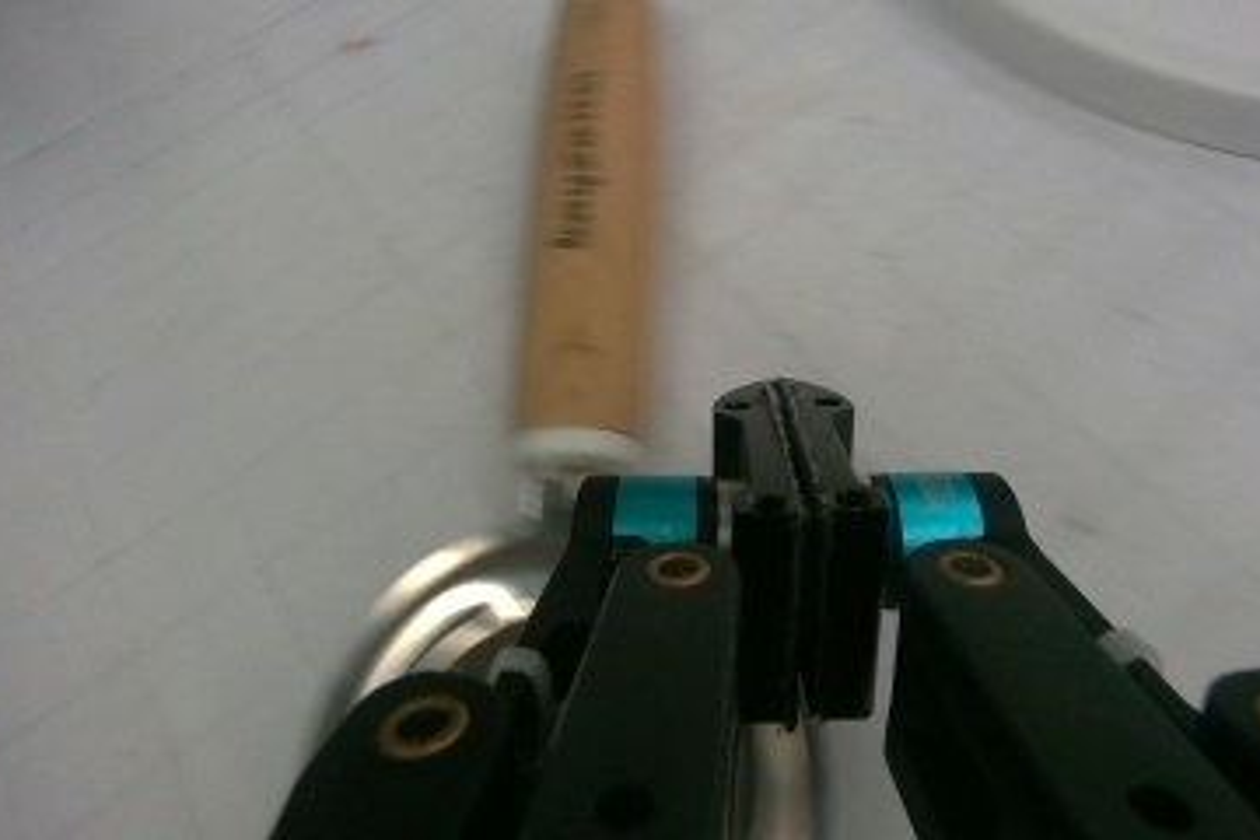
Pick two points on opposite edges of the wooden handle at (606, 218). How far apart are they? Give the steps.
Physical size ≈ 2.1 cm
Opposite edges: (538, 214), (653, 221)
Apparent size = √((653 - 538)² + (221 - 214)²) = 115 px
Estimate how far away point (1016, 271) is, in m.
0.138
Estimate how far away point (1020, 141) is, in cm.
15.2
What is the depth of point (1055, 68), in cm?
15.4
